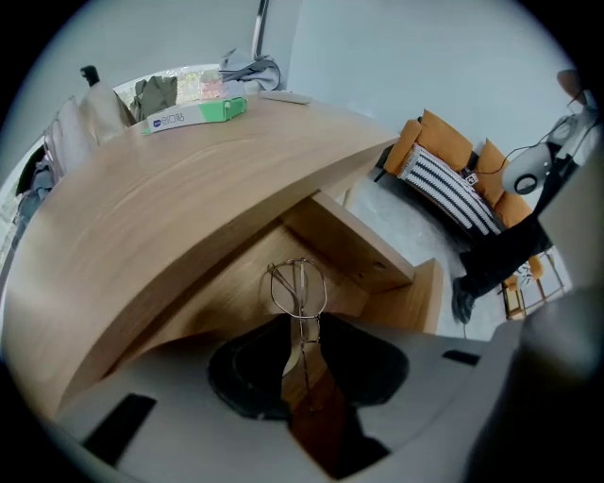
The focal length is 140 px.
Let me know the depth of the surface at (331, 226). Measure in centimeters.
12.9 centimeters
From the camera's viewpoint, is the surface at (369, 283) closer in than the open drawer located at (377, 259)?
no
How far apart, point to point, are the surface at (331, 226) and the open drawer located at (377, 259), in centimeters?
5.2 centimeters
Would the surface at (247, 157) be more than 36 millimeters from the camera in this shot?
yes
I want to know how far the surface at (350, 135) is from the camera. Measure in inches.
5.1 inches
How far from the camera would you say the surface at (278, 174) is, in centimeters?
6.2 centimeters
